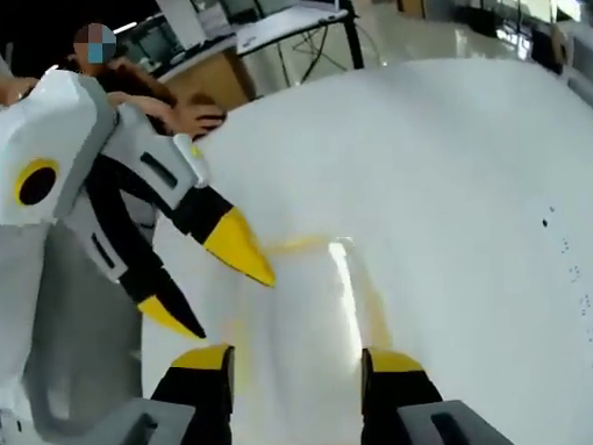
Find the distance between the spot at pixel column 457, row 124 and the camera. Roughly 12.7 inches.
Give an estimate of the distance between the spot at pixel column 362, row 129 and the spot at pixel column 461, row 327. Roughly 12.5 inches.
does the camera sit more than 1.4 inches from the spot at pixel column 223, row 371 Yes.
is the spot at pixel column 461, row 327 more distant from the lens than the spot at pixel column 448, row 126 No.
How far off is the spot at pixel column 362, row 129 from whoever took this picture? Roughly 14.6 inches.
Of the two, the spot at pixel column 295, row 435 and the spot at pixel column 231, row 228, which is closest to the camera? The spot at pixel column 231, row 228.
I'm wondering how far the spot at pixel column 223, row 371 is from the spot at pixel column 457, row 124. Roughly 17.4 inches.
